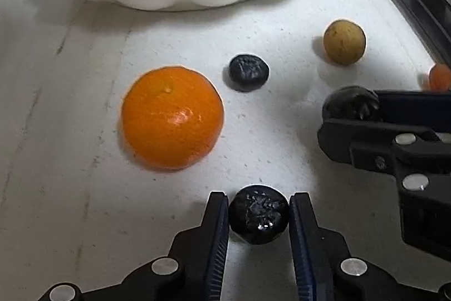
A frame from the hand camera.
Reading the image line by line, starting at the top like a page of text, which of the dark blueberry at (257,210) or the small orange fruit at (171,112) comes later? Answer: the dark blueberry
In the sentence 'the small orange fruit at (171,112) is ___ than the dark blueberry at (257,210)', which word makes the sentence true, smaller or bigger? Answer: bigger
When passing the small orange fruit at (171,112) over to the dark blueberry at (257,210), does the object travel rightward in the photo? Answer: yes
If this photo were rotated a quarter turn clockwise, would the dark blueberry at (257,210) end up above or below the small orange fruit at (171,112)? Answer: below
